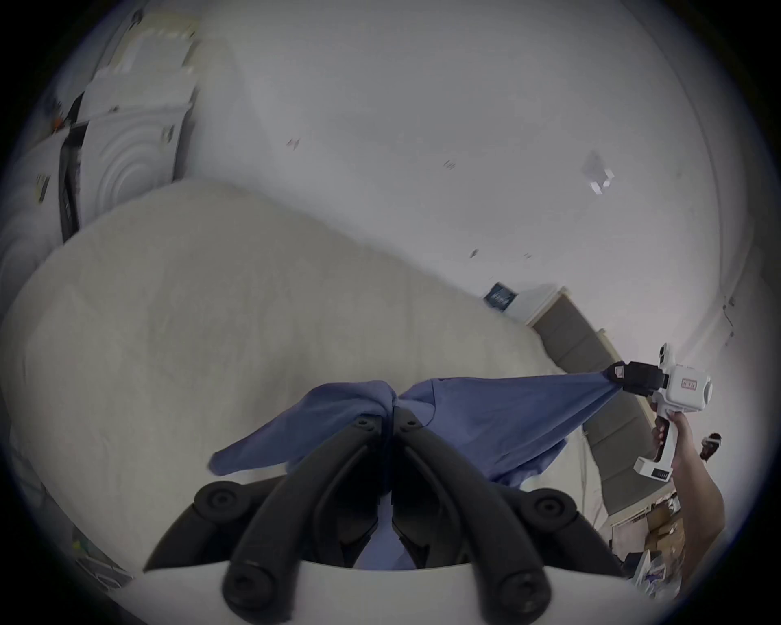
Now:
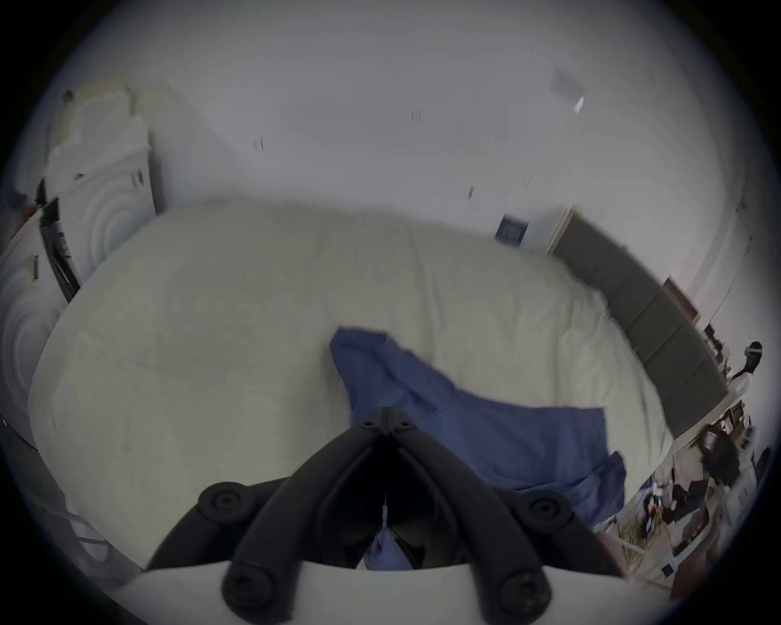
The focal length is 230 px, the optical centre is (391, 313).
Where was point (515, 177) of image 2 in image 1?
[518, 249]
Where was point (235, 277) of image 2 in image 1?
[240, 278]
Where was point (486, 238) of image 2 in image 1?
[475, 298]
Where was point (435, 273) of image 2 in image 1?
[421, 325]
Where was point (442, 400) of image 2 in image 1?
hidden
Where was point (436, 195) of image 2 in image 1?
[440, 248]
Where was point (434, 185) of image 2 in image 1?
[442, 238]
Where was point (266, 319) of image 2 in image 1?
[263, 332]
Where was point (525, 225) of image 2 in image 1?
[513, 295]
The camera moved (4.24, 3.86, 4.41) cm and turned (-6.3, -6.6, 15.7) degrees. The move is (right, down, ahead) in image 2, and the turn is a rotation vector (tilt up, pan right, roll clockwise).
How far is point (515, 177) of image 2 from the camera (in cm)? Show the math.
Match in image 1: (518, 249)
Lens distortion: too large to triangulate
Depth by eye ≈ 86.7 cm
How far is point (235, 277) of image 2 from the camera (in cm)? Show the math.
Match in image 1: (240, 278)
Lens distortion: too large to triangulate
Depth by eye ≈ 43.3 cm
